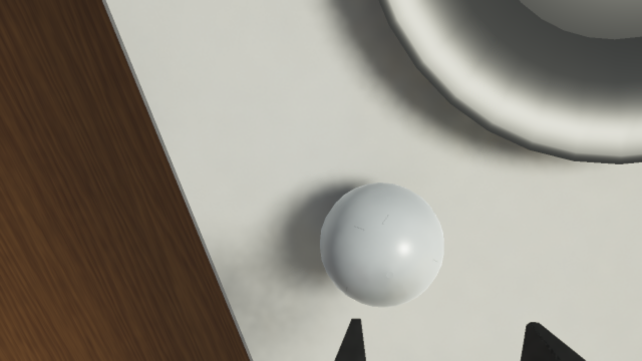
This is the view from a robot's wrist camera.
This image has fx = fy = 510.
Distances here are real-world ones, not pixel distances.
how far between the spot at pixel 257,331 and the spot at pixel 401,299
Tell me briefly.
About 77 millimetres apart.
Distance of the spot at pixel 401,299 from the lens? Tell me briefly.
Somewhere near 164 millimetres.
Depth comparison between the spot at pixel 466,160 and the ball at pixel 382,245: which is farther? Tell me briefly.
The farther one is the spot at pixel 466,160.
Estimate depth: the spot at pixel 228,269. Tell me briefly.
Looks like 203 millimetres.
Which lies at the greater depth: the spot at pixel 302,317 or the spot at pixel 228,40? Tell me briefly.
The spot at pixel 302,317 is farther.
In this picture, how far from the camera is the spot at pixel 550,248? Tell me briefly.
Roughly 202 millimetres from the viewpoint.
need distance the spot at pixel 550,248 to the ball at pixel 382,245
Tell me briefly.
Approximately 87 millimetres.
